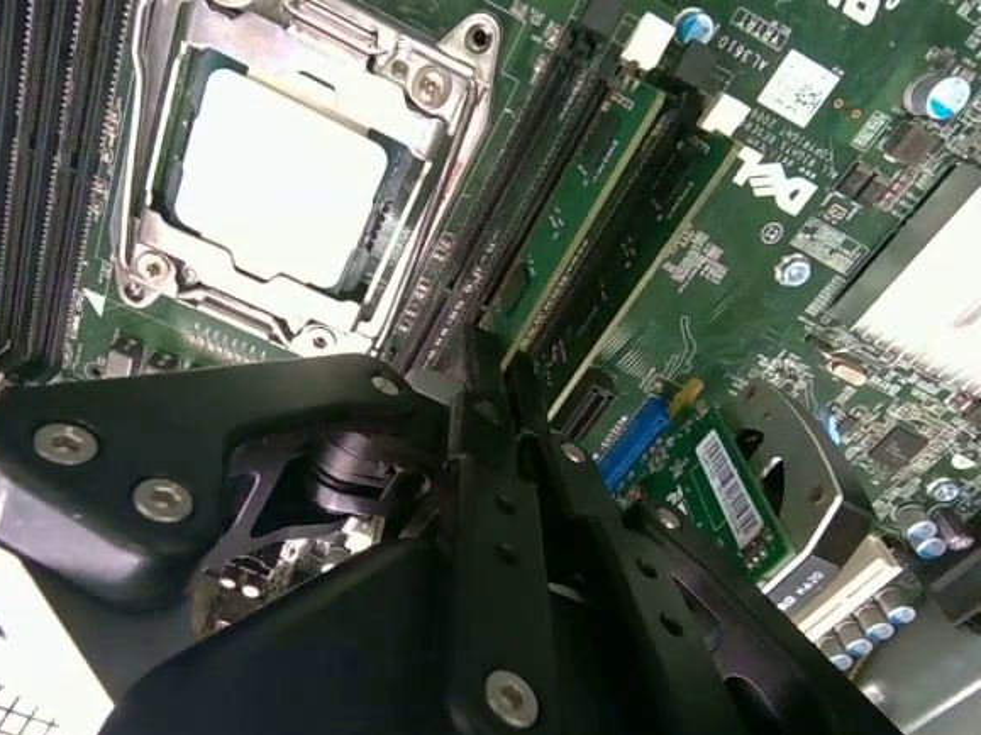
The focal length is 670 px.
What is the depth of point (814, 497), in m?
0.127
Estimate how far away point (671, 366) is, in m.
0.182
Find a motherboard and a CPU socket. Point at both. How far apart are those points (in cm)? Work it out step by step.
Motherboard: at (678, 190), depth ≈ 13.7 cm
CPU socket: at (300, 148), depth ≈ 15.2 cm
Offset in the image plane ≈ 8.1 cm
Depth offset = 15.2 − 13.7 = 1.5 cm
Distance = √(offset in the image plane² + depth offset²) = √(8.1² + 1.5²) = 8.2 cm
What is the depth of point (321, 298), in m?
0.172
